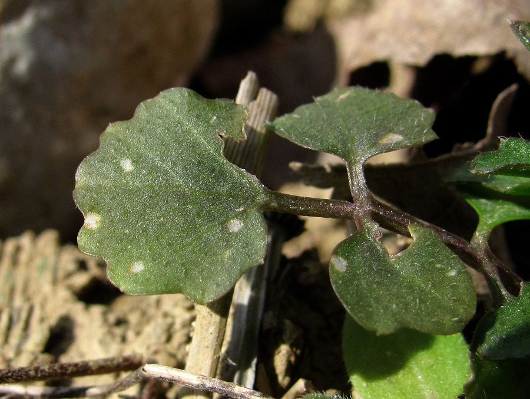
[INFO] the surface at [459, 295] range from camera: 5 cm
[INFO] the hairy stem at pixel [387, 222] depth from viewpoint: 5 cm
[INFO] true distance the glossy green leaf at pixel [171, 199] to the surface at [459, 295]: 2 cm
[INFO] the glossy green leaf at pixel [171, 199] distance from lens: 5 cm
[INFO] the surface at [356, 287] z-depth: 5 cm
